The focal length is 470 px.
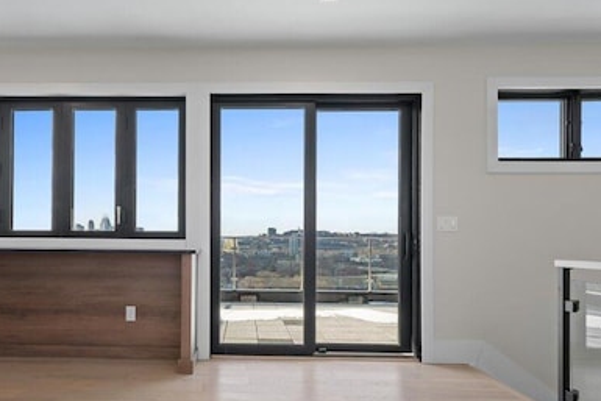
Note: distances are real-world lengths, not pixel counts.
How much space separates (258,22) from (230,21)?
0.21 meters

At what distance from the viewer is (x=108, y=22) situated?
11.4ft

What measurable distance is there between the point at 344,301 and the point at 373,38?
7.21ft

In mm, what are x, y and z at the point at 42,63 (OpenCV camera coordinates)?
(-2194, -1169, 3869)

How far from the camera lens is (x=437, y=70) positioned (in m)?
4.22

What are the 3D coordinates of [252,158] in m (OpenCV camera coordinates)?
(-0.44, -0.36, 4.13)

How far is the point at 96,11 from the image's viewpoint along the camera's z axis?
3325 millimetres

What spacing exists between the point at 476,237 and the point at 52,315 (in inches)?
141

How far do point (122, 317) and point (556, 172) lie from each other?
3.76 metres

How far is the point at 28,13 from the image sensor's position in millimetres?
3286

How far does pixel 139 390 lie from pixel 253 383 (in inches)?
30.5

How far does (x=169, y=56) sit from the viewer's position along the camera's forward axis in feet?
13.1

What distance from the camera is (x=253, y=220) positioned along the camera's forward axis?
4.10 meters

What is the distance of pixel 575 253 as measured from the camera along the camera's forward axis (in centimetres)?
418

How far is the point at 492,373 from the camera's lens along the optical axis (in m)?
3.99

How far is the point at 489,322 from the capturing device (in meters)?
4.07

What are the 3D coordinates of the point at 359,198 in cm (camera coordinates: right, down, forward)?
(49, 0, 426)

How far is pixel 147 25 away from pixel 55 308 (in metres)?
2.38
